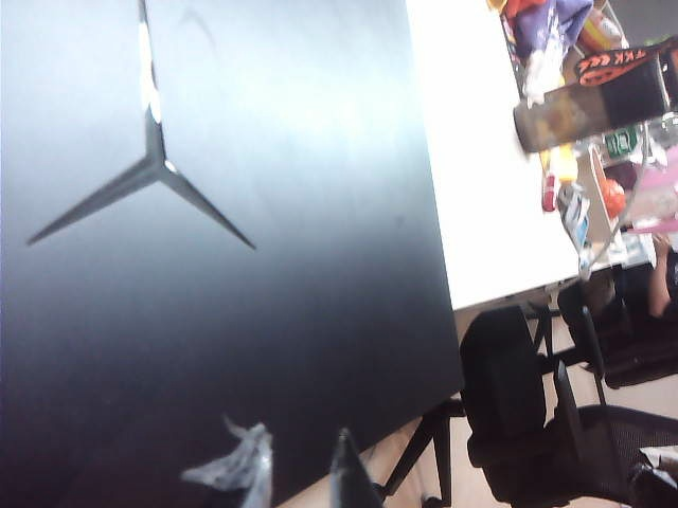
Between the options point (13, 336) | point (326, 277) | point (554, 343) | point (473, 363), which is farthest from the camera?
point (554, 343)

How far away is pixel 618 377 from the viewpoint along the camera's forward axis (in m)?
2.631

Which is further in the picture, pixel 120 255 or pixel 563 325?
pixel 563 325

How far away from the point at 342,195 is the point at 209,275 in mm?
79

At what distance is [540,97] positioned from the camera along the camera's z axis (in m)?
0.592

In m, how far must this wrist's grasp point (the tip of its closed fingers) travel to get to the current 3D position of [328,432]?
0.069

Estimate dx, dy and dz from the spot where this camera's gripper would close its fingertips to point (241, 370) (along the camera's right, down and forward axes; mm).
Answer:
(-21, -6, 40)

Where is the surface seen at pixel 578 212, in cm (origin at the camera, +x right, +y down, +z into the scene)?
(35.4, -6.6, 74.1)

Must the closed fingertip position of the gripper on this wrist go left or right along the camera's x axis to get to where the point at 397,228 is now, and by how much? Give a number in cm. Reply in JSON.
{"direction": "right", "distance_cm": 3.3}

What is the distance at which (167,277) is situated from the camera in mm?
121

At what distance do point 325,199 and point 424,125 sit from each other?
0.412 ft

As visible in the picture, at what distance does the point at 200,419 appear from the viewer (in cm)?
12.1

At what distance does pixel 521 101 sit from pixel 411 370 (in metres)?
0.513

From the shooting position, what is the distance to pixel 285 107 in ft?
0.579

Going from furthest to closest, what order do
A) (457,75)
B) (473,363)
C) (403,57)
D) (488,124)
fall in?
1. (473,363)
2. (488,124)
3. (457,75)
4. (403,57)

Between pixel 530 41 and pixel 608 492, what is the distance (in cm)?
104.5

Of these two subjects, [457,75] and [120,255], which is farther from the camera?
[457,75]

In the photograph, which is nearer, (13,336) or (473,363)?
(13,336)

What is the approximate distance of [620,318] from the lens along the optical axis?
2.372 m

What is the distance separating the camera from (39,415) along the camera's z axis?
0.303 feet

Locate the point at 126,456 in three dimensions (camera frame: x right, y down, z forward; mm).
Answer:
(-48, 44, 104)

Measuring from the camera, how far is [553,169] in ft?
2.191

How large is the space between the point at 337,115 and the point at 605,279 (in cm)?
255.8

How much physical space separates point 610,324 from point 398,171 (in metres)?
2.536

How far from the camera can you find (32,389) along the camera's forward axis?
0.092m

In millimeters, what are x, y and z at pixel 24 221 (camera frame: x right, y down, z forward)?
(-65, -7, 97)

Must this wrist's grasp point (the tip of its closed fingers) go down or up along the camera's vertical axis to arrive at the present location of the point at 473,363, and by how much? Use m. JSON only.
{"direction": "down", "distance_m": 0.262}
